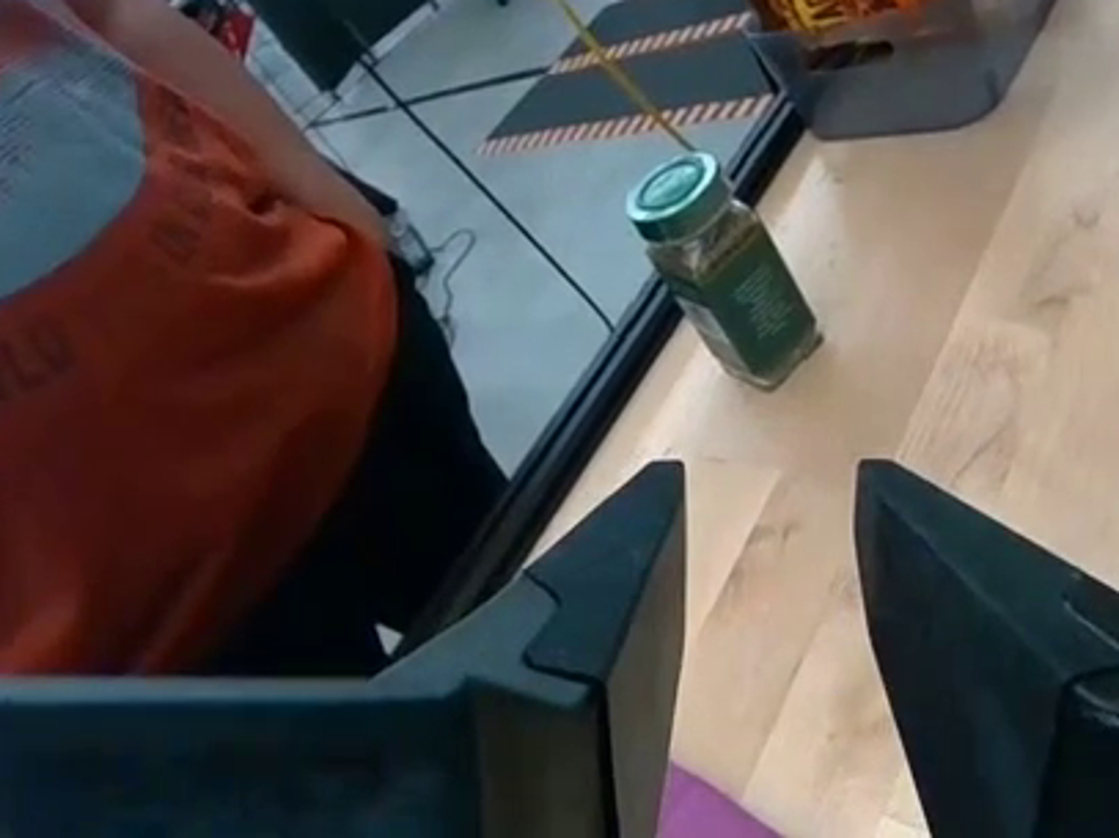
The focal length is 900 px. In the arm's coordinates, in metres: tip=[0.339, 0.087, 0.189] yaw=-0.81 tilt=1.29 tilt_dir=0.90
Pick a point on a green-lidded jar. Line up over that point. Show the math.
Green-lidded jar: at (729, 276)
Going straight down, the gripper lands: below the image
Error right in the image ~ -0.048 m
Error up in the image ~ 0.253 m
Image right, in the arm's axes = (cos(yaw), sin(yaw)) = (cos(-0.81), sin(-0.81)) = (0.689, -0.724)
Image up, in the arm's axes = (-sin(yaw), cos(yaw)) = (0.724, 0.689)
Move = error right * image right + error up * image up = -0.048 * (0.689, -0.724) + 0.253 * (0.724, 0.689) = (0.150, 0.209) m
Goal = tip + move = (0.339, 0.087) + (0.150, 0.209) = (0.489, 0.296) m
Length of the move = sqrt(0.150**2 + 0.209**2) = 0.257 m
Already lined up (within 0.02 m)? 0.257 >= 0.02, so no
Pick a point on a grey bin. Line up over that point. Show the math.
Grey bin: at (911, 56)
Going straight down, the gripper lands: below the image
Error right in the image ~ 0.063 m
Error up in the image ~ 0.401 m
Image right, in the arm's axes = (cos(yaw), sin(yaw)) = (cos(-0.81), sin(-0.81)) = (0.689, -0.724)
Image up, in the arm's axes = (-sin(yaw), cos(yaw)) = (0.724, 0.689)
Move = error right * image right + error up * image up = 0.063 * (0.689, -0.724) + 0.401 * (0.724, 0.689) = (0.334, 0.231) m
Goal = tip + move = (0.339, 0.087) + (0.334, 0.231) = (0.673, 0.318) m
Length of the move = sqrt(0.334**2 + 0.231**2) = 0.406 m
Already lined up (within 0.02 m)? 0.406 >= 0.02, so no
